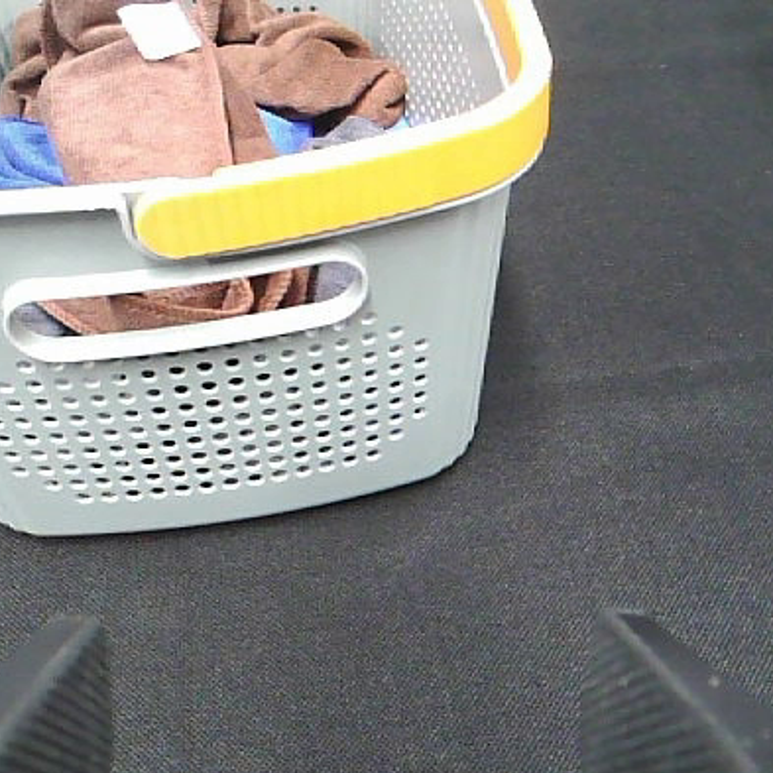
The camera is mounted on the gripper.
Please give the three-axis offset from the jaws to the blue cloth @ (2, 156). Answer in cm. Digits only. Positive means right and down and forward. Answer: [-16.5, -2.6, 40.7]
Please give the three-axis offset from the jaws to the small white tag @ (160, 32). Answer in cm. Digits only. Count right and down and forward as positive. Answer: [-8.3, -8.4, 41.5]
Please give the three-axis offset from the jaws to the towel @ (140, 109). Answer in cm. Digits only. Positive means right and down and forward. Answer: [-9.0, -5.0, 38.3]
What is the distance that the fingertips are from the grey perforated basket @ (211, 421) in cm? Digits only. Answer: 25.9
